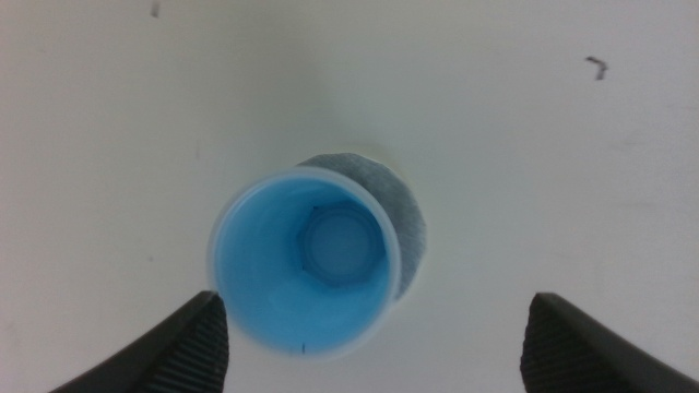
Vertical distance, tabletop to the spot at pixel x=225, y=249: 8 centimeters
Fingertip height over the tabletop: 13 centimeters
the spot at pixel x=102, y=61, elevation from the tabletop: 0 centimeters
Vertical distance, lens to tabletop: 25 centimeters
